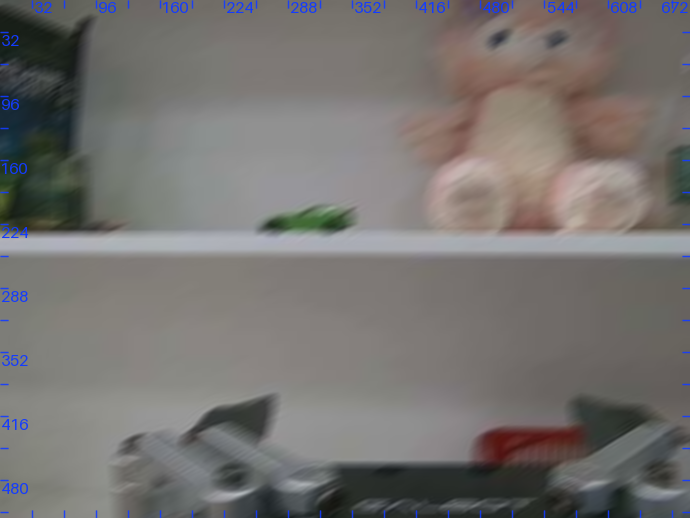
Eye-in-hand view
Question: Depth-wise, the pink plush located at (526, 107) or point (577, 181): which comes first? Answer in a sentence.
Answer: Weighing the pink plush located at (526, 107) against point (577, 181) for camera distance, the nearer is point (577, 181).

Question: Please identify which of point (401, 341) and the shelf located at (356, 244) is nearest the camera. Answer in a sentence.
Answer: For point (401, 341) versus the shelf located at (356, 244), closer to the camera is the shelf located at (356, 244).

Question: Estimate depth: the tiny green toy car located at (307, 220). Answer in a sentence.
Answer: Seen from the camera, the tiny green toy car located at (307, 220) lies at a depth of 57.4 cm.

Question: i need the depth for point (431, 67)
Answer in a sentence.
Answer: Point (431, 67) appears at a camera distance of 76.1 cm.

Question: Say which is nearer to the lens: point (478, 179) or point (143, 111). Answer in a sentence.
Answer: Weighing point (478, 179) against point (143, 111) for camera distance, the nearer is point (478, 179).

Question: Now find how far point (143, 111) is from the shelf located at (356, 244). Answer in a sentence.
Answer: Taking depth into account, the shelf located at (356, 244) and point (143, 111) are 43.8 cm apart.

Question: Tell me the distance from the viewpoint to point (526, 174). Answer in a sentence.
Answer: In this image, the depth of point (526, 174) is roughly 59.5 cm.

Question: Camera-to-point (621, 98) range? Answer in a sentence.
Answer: The image puts point (621, 98) at a depth of 61.2 cm.

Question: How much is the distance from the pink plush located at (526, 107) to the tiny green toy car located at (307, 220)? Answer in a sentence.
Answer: Between the pink plush located at (526, 107) and the tiny green toy car located at (307, 220), the distance is 24.4 cm.

